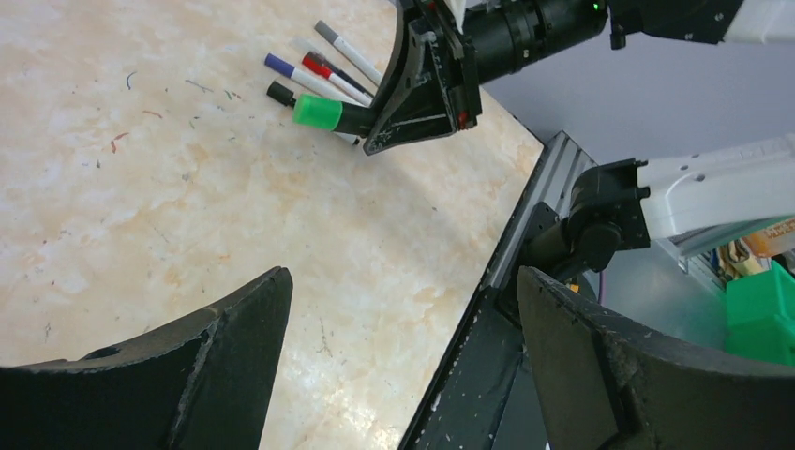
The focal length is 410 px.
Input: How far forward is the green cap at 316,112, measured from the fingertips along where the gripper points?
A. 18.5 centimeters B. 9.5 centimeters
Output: A.
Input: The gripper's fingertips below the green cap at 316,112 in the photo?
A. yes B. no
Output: A.
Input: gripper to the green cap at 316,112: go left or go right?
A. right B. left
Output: B.
